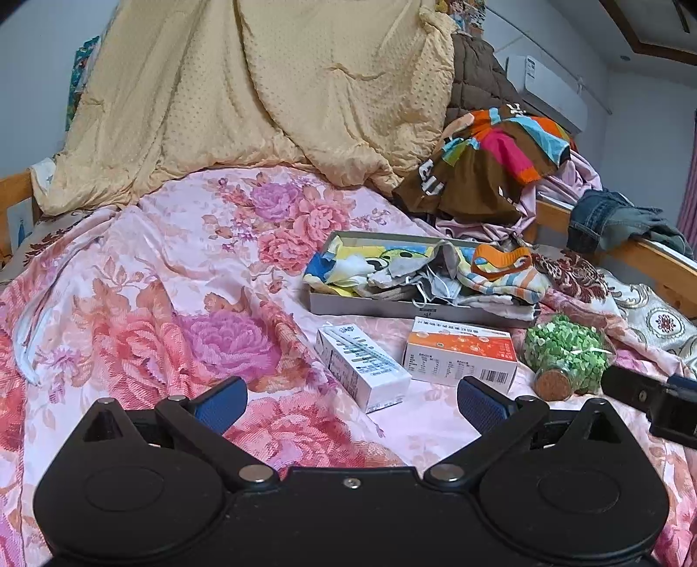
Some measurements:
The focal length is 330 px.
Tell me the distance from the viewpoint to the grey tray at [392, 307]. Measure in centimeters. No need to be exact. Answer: 45 centimeters.
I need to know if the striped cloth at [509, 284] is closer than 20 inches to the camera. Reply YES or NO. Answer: YES.
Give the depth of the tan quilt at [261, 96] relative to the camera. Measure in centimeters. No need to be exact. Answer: 79 centimeters.
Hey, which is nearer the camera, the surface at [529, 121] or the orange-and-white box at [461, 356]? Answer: The orange-and-white box at [461, 356].
